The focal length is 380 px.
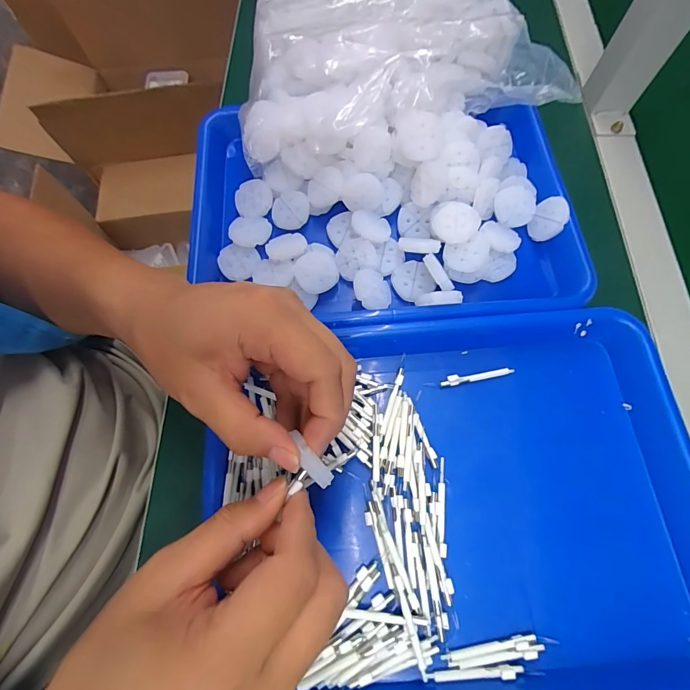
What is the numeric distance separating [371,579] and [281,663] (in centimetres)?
11.0

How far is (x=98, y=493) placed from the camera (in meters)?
0.297

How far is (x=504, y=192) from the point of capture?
0.343m

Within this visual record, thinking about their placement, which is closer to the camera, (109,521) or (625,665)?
(625,665)

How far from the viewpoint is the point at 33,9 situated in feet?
3.108

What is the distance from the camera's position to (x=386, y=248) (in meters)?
0.336

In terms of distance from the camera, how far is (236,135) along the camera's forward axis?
38.5 cm

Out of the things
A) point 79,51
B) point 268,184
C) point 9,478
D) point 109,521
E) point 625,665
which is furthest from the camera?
point 79,51

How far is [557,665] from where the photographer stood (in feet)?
0.752

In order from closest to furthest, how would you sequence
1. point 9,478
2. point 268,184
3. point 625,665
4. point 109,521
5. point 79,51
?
point 625,665 < point 9,478 < point 109,521 < point 268,184 < point 79,51

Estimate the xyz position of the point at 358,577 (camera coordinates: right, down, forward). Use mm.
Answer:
(9, 154, 249)

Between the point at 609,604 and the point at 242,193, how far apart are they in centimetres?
42.6

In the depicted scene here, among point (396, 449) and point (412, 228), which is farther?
point (412, 228)

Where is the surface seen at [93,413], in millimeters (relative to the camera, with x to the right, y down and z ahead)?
(-216, 59, 323)

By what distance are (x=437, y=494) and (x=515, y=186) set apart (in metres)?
0.277

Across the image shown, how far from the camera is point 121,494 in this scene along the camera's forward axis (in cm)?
31.6

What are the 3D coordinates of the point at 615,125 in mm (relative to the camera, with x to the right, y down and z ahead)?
(283, -230, 395)

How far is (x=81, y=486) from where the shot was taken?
11.36 inches

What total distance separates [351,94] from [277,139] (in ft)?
0.238

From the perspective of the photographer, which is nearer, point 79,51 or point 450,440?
point 450,440

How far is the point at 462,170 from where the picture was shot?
32.8 cm

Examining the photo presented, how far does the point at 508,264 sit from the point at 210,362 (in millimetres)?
263

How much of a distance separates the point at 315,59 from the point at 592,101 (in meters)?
0.296
